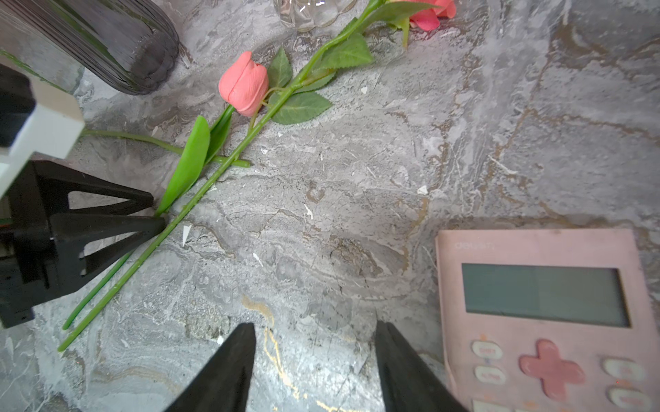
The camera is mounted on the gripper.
farther target (the pink calculator seen at 547,320, the pink bud seen at 244,84): The pink bud.
d(the point at 501,15, the point at 79,268): 349 millimetres.
point-to-point distance the pink calculator seen at 547,320–the point at 397,237: 77 millimetres.
estimated depth of the point at 449,50: 167 millimetres.
camera range to the point at 399,248: 153 millimetres.
